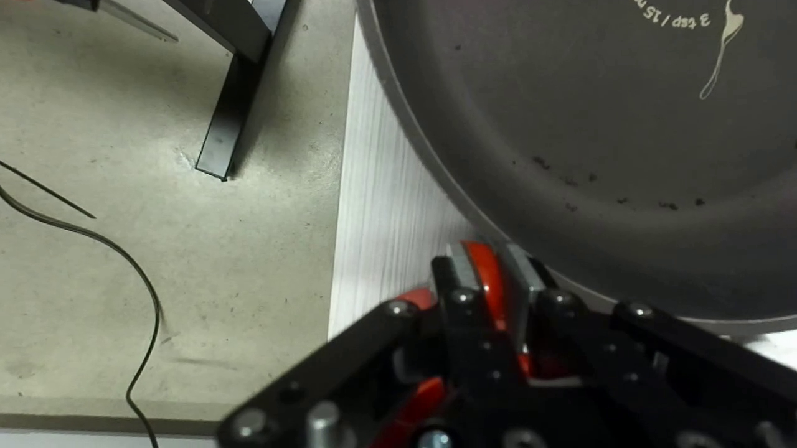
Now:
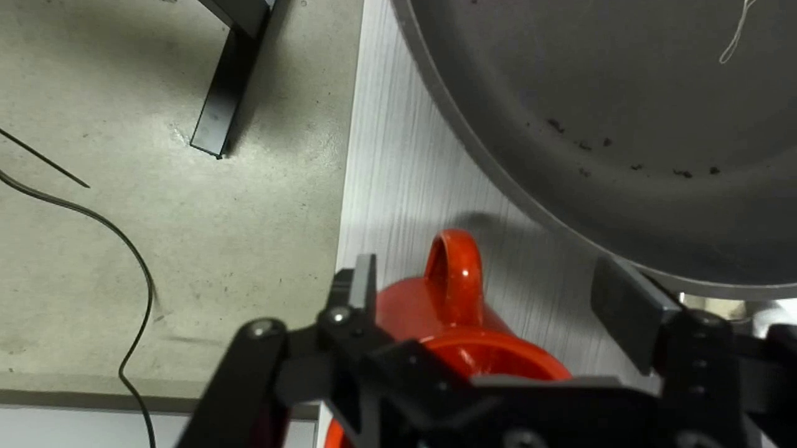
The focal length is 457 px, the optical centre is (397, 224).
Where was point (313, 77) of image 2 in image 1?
[315, 99]
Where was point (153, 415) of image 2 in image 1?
[159, 438]
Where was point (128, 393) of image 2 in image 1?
[135, 416]
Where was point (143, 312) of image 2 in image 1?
[150, 334]
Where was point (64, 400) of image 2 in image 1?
[72, 423]
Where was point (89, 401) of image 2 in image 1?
[97, 424]
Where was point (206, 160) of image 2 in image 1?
[211, 182]
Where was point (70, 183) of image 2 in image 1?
[78, 208]
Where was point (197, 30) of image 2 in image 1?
[201, 56]
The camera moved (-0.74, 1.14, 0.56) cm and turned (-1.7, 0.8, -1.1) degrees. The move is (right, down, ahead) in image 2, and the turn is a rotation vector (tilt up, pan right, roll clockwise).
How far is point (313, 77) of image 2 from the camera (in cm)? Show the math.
Match in image 1: (315, 99)
Lens distortion: small
Without the rotation = (315, 99) rotated by (1.7, -0.8, 1.1) degrees = (310, 82)
Shift in y = 82 - 77 = 5 px, too small to triangulate
Estimated depth ≈ 105.0 cm
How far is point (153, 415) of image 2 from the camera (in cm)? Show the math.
Match in image 1: (159, 438)
Lens distortion: small
Without the rotation = (159, 438) rotated by (1.7, -0.8, 1.1) degrees = (150, 419)
Shift in y = 419 - 415 = 4 px, too small to triangulate
Estimated depth ≈ 106.4 cm
